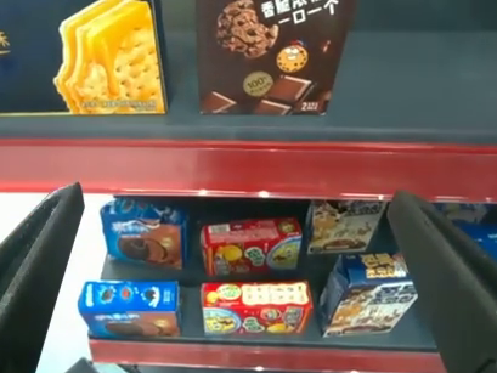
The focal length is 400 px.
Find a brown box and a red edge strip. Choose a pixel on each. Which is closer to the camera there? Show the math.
Brown box: at (270, 41), depth ≈ 23.2 cm
Red edge strip: at (170, 168), depth ≈ 27.0 cm
Depths: 23.2 < 27.0
Closer: brown box
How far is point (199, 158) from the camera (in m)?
0.27
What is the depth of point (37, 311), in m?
0.09
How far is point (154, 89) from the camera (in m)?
0.26
